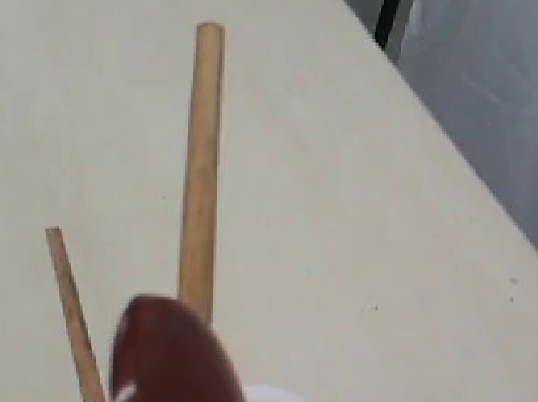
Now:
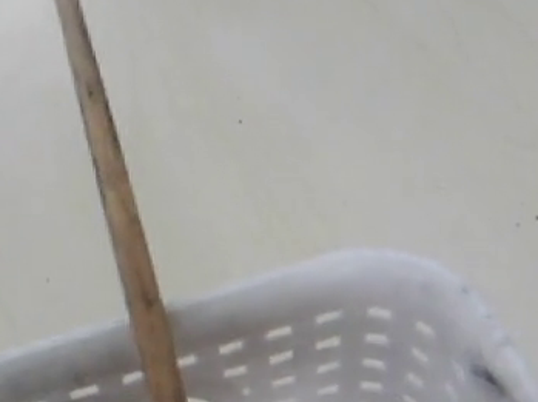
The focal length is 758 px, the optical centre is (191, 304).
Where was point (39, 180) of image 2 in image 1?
out of view
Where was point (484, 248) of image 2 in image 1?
[336, 328]
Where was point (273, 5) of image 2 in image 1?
[191, 89]
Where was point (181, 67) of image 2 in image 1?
[113, 138]
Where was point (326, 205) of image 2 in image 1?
[225, 281]
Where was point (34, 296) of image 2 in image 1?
out of view
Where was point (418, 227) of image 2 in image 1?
[291, 306]
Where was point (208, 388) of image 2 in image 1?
out of view
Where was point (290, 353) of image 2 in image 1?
out of view
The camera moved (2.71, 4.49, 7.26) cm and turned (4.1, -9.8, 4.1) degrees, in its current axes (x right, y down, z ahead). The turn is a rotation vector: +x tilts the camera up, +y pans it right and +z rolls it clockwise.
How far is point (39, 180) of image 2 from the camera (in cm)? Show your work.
Match in image 1: out of view, so can't triangulate
Depth by eye ≈ 29.5 cm
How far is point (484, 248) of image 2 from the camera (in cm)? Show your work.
Match in image 1: (336, 328)
Lens distortion: small
Corrected for the turn = (336, 328) rotated by (-4.1, 9.8, -4.1) degrees = (481, 369)
Disparity in y = 369 − 248 = 121 px
Pixels from centre = 369 − 304 = 65 px
Depth = (focal length × move down − pixels from centre × move ahead) / disparity = (758 × 4.49 − 65 × 7.26) / 121 = (3403.42 − 471.9) / 121 = 2931.52 / 121 = 24.2 cm
